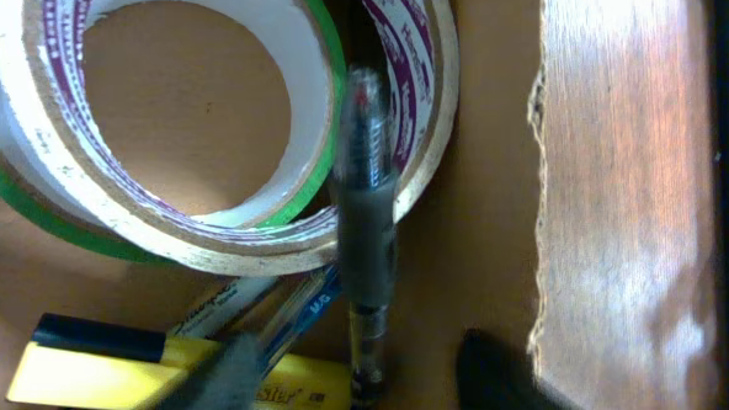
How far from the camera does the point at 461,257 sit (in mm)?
97

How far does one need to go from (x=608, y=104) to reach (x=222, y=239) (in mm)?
218

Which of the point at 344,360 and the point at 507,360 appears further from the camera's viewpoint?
the point at 344,360

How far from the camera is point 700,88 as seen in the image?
0.240m

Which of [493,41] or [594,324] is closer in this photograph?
[493,41]

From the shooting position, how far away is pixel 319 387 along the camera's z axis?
5.80 inches

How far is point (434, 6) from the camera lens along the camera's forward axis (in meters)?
0.093

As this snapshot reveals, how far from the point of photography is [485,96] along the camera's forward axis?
0.087m

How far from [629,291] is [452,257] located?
0.624 ft

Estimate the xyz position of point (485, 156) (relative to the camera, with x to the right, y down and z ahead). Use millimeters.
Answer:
(26, -10, 88)

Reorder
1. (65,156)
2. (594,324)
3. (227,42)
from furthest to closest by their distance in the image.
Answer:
(594,324) > (227,42) > (65,156)

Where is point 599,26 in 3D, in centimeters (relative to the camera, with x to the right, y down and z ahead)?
(12.3, -9.3, 20.8)

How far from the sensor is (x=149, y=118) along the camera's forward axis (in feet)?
0.456

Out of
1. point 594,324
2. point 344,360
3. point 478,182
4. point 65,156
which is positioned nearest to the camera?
point 65,156

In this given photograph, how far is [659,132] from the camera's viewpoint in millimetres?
230

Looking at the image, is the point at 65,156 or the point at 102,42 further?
the point at 102,42

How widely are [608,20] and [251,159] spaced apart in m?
0.199

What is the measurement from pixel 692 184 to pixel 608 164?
74 millimetres

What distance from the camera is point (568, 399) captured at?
0.221 meters

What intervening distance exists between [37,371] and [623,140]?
0.271m

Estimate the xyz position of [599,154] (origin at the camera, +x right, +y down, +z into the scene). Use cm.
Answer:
(12.6, -2.7, 21.5)

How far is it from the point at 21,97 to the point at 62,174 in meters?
0.013

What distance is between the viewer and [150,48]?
0.137 m
